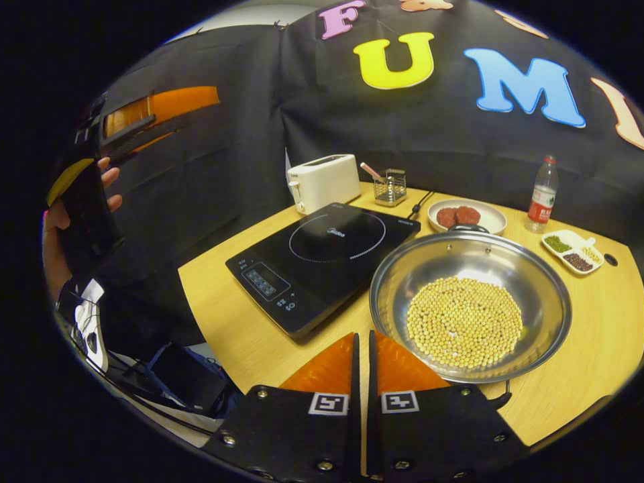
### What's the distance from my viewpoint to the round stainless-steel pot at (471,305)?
24.1 cm

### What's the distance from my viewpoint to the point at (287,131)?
90.0 cm

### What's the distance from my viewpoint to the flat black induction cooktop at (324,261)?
35.1 cm

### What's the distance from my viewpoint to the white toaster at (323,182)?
57.4 cm

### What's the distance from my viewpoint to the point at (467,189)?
57.4 cm

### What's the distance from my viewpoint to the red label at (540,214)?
31.3 cm

